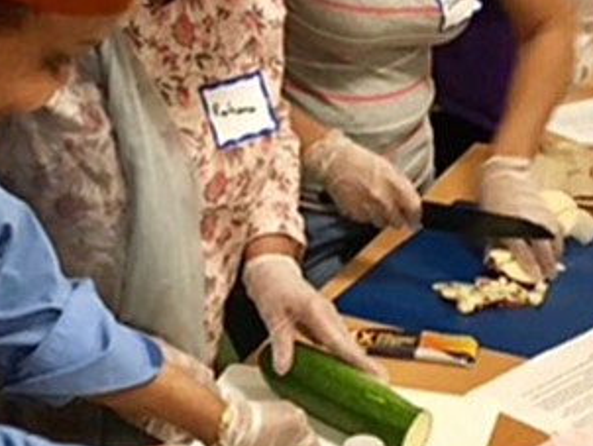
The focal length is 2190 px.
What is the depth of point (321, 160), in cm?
224.7
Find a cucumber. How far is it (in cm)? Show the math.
Location: (350, 399)
Edge pixels: (262, 354), (425, 439)
Apparent size = sqrt((425 - 262)**2 + (439 - 354)**2) = 184 px
True size ~ 15.1 cm
Depth = focal length * true size / apparent size = 2190 * 15.1 / 184 = 179.7 cm
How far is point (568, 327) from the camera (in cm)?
201.7
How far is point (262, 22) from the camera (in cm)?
205.9
